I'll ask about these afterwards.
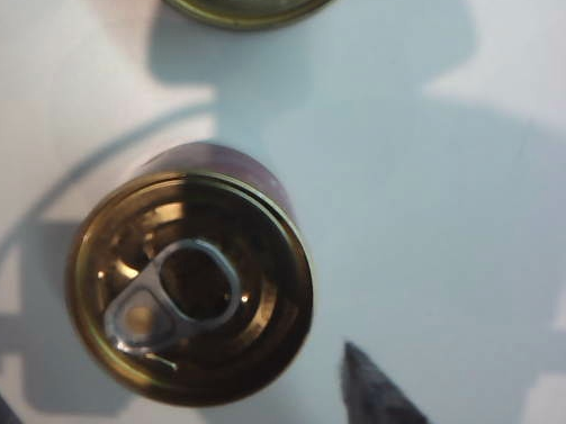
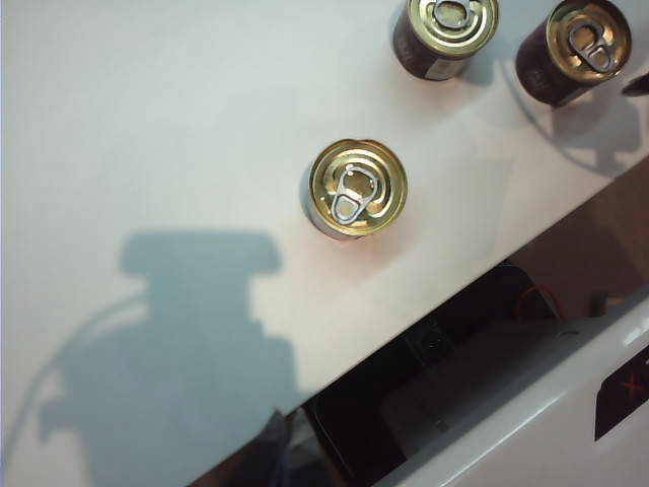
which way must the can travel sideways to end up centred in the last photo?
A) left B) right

A

